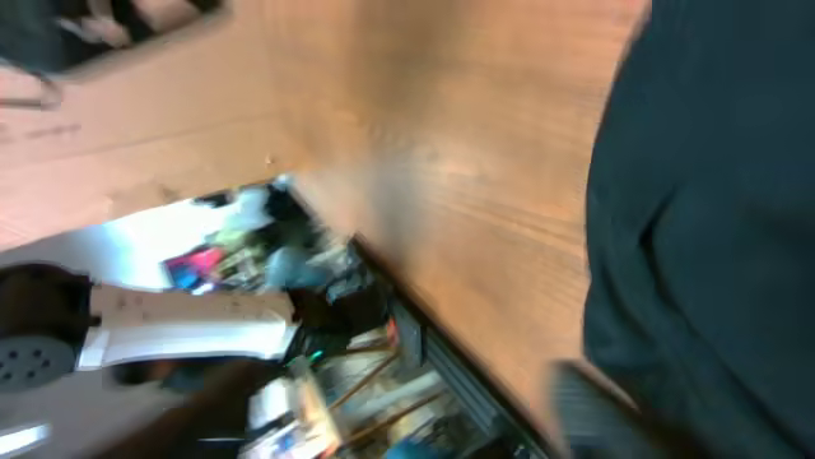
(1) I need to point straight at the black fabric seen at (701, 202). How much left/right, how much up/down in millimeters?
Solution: 131 mm right / 6 mm up
